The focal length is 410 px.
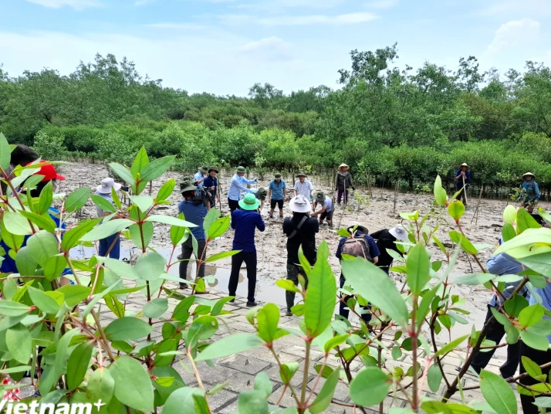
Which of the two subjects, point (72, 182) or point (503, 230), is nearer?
point (503, 230)

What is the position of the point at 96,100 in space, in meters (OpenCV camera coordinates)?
(-16.56, -9.81, 37.65)

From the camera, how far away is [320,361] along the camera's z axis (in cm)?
293

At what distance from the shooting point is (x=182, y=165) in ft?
60.1

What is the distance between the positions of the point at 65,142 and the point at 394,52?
74.9 ft

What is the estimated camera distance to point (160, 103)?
56.8 m

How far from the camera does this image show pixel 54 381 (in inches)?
22.5

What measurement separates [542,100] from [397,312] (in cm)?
2249

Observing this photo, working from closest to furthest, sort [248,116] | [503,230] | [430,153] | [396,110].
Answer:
[503,230]
[430,153]
[396,110]
[248,116]

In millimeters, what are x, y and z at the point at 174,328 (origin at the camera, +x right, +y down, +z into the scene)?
(-196, 237, 802)

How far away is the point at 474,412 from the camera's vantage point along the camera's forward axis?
0.59m

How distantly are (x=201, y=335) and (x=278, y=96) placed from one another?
61395 millimetres

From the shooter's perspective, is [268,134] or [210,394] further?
[268,134]

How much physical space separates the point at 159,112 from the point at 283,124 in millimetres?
20807

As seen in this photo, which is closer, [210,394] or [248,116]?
[210,394]

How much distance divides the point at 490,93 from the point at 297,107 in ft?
70.2

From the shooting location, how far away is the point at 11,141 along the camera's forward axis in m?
29.2

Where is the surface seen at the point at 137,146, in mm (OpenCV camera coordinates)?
(-7560, -3334, 22407)

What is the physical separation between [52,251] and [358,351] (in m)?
0.67

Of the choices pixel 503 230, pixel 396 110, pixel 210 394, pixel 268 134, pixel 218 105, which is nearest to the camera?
pixel 210 394

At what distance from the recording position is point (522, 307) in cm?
69

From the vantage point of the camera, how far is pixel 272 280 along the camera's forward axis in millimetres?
6626

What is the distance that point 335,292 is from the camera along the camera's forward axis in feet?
1.42
